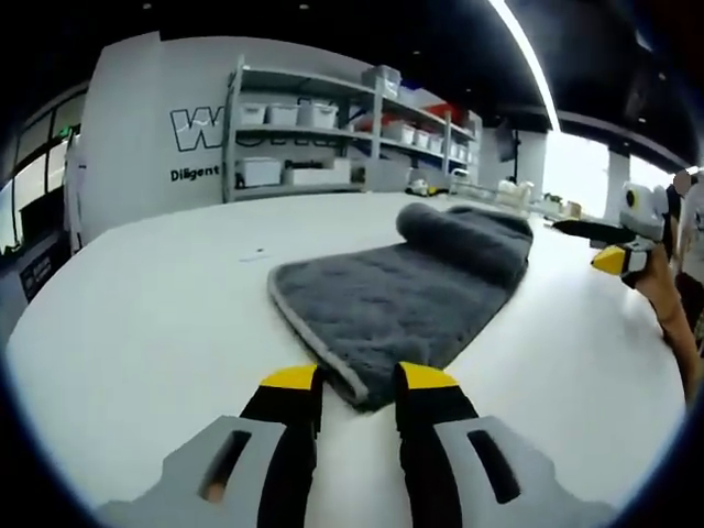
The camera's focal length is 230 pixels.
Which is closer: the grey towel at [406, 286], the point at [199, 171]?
The grey towel at [406, 286]
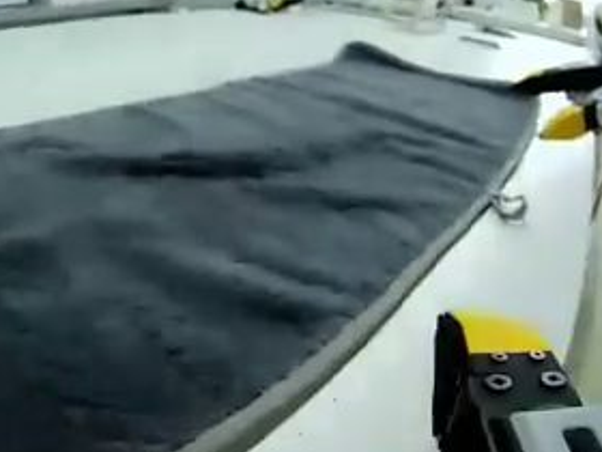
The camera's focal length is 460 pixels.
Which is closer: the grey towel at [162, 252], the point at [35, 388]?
The point at [35, 388]
